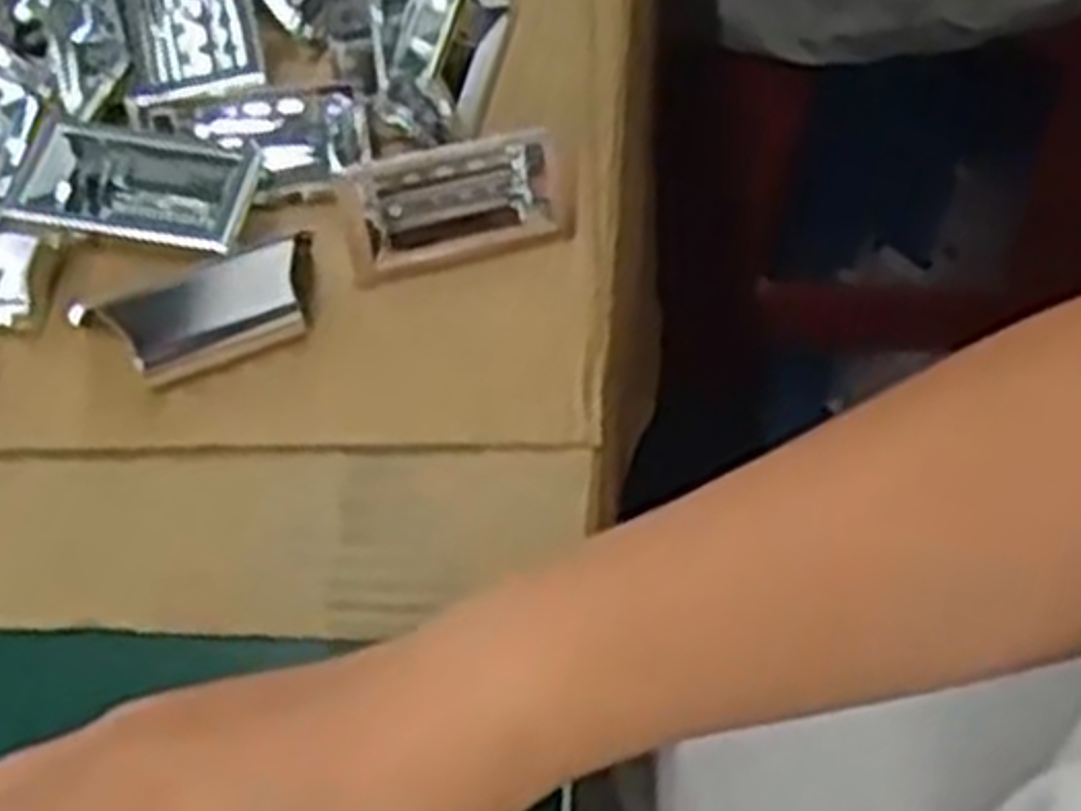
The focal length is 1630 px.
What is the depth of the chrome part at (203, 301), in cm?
44.1
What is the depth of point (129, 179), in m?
0.453
